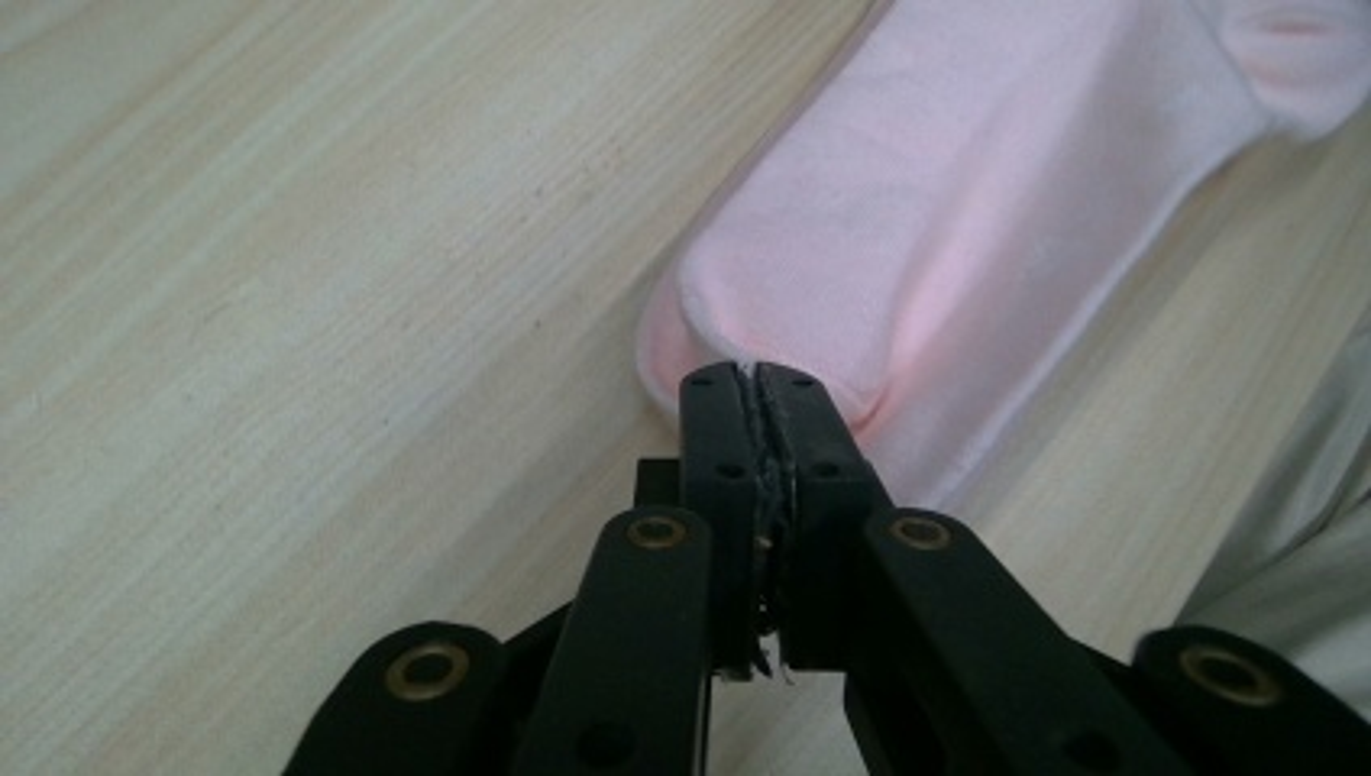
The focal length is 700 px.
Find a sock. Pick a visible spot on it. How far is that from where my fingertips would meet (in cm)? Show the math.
Where the fingertips would meet: pixel (745, 435), depth ≈ 11.4 cm
Sock: pixel (971, 195), depth ≈ 15.2 cm
Ahead = object depth − fingertip depth = 15.2 − 11.4 = 3.8 cm
Right of the fingertips ≈ 5.3 cm
Down from the fingertips ≈ -4.9 cm
Total distance = √(ahead² + right² + down²) = √(3.8² + 5.3² + (-4.9)²) = 8.2 cm
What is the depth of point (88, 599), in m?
0.121
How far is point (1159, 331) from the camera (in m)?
0.155
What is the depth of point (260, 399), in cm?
13.2
